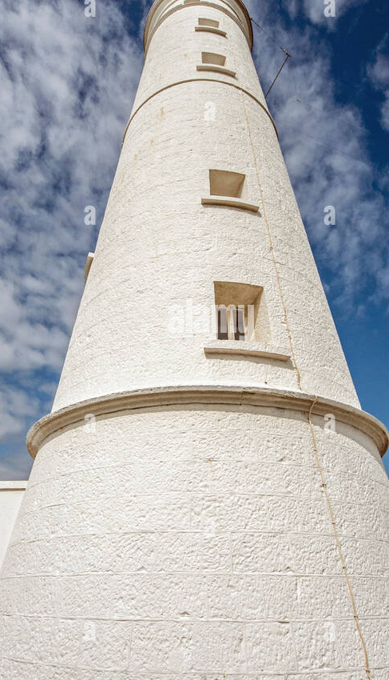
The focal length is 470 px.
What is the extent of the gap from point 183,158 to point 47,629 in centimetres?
723

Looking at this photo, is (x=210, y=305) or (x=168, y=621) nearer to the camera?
(x=168, y=621)

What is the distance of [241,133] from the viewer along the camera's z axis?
8.99 meters

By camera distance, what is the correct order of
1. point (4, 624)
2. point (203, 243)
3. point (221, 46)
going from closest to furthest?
point (4, 624) < point (203, 243) < point (221, 46)

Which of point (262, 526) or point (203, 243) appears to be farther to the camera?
point (203, 243)

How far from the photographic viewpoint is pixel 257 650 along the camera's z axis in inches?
165

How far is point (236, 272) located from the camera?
677 centimetres

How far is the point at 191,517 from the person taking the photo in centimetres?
477

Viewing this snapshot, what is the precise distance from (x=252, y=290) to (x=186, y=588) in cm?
401

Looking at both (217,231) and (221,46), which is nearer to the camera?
(217,231)

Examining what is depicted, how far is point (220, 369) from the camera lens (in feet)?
19.1

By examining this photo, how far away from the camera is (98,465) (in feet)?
17.9

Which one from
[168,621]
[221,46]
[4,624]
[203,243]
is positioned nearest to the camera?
[168,621]

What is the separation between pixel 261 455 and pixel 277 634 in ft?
5.63

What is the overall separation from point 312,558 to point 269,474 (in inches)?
37.1

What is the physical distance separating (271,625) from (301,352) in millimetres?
3368

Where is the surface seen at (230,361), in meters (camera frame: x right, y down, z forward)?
(0.46, 0.27, 5.92)

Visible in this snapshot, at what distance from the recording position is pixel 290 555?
4643 mm

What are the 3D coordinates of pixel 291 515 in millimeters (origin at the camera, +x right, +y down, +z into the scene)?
(1035, 1854, 4872)

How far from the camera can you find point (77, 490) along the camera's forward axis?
5456 millimetres

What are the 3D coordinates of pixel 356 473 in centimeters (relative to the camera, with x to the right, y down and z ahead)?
(202, 165, 570)

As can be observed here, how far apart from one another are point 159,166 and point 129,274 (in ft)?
8.10

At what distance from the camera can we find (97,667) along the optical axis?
4364 millimetres
